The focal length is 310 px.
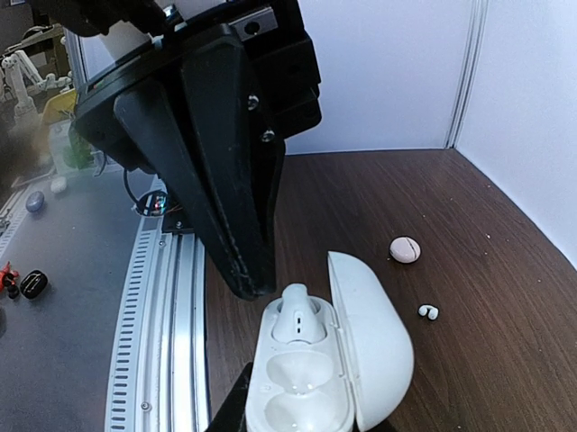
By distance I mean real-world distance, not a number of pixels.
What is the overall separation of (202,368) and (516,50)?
911 mm

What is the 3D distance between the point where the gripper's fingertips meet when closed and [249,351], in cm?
28.5

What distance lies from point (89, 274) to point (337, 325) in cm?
49.0

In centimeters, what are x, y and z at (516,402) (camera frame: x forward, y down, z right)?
(26.8, 24.4, 28.9)

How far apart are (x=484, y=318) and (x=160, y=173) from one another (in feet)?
1.543

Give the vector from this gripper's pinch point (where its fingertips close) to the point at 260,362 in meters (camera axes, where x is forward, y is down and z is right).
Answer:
(-0.020, -0.016, -0.010)

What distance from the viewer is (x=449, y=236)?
52.0cm

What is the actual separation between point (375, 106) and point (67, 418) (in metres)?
0.891

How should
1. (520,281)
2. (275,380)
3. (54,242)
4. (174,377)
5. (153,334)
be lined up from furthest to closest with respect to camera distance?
1. (54,242)
2. (520,281)
3. (153,334)
4. (174,377)
5. (275,380)

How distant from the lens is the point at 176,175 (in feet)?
0.277

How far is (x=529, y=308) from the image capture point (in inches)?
15.05

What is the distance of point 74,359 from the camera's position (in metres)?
0.305

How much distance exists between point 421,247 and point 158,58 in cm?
50.0

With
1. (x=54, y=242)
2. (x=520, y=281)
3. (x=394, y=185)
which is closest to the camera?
(x=520, y=281)

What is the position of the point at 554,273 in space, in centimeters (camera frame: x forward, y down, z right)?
(43.6, 11.5, 51.1)

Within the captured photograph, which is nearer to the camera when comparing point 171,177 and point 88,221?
point 171,177

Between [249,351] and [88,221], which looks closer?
[249,351]

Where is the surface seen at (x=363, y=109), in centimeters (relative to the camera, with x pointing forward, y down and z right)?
(75.7, -27.5, 18.6)

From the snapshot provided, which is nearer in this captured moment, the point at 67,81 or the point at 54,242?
the point at 54,242

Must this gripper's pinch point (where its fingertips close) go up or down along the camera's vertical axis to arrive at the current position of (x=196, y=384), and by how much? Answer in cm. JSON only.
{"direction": "down", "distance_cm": 14.5}

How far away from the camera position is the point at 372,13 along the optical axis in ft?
1.969

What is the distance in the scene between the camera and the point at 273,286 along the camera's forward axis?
0.086 m

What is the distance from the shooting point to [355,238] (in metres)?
0.513

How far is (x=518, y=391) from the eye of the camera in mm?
280

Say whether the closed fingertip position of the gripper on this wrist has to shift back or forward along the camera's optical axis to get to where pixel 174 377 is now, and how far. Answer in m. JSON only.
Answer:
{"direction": "forward", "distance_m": 0.218}

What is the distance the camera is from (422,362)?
334mm

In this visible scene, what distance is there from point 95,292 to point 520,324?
66.2 centimetres
